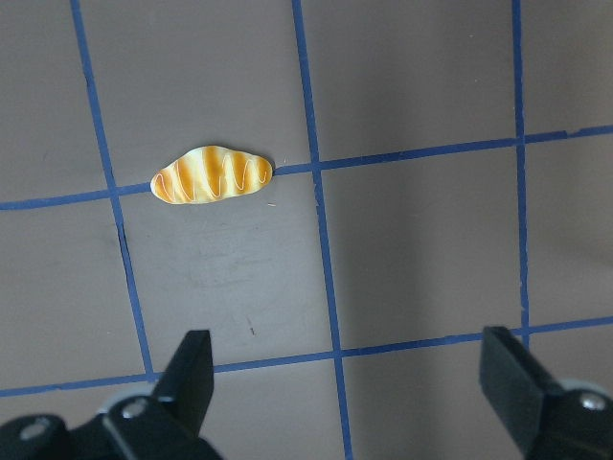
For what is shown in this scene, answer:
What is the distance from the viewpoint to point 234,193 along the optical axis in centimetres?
50.4

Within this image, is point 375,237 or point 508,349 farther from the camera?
point 375,237

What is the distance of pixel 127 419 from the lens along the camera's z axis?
9.4 cm

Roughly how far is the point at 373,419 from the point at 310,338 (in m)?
0.140

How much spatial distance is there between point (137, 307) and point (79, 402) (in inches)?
6.14

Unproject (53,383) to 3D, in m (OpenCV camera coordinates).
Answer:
(-0.334, 0.198, 0.570)

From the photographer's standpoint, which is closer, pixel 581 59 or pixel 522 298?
pixel 581 59

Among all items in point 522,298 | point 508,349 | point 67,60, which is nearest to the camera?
point 508,349

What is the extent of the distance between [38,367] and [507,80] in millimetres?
665

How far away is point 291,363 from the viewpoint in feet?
1.870

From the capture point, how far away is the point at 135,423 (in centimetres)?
9.3

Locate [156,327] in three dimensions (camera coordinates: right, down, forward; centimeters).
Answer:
(-19.6, 12.3, 55.7)

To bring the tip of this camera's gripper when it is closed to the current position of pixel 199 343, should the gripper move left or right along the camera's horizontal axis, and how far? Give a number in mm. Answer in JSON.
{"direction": "left", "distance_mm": 45}

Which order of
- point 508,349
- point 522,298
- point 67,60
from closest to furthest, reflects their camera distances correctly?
point 508,349 → point 67,60 → point 522,298

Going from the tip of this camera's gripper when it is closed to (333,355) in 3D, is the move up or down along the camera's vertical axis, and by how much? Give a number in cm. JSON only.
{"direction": "down", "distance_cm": 12.2}

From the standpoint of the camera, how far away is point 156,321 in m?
0.556

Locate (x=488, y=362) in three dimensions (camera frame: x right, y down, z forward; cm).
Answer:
(5.4, 4.1, 13.8)

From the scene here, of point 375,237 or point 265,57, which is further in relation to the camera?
point 375,237

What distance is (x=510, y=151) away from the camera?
521 mm

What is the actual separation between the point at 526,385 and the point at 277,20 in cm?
47.1

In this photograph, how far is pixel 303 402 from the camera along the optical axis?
581 mm

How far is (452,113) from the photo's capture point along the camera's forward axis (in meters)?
0.512

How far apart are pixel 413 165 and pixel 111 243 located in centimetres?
36.9

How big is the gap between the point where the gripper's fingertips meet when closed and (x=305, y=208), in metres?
0.378

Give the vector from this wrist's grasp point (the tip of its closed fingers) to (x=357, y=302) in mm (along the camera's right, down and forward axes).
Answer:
(42, 53, 396)

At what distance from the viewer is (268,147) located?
516mm

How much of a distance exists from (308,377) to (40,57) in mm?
487
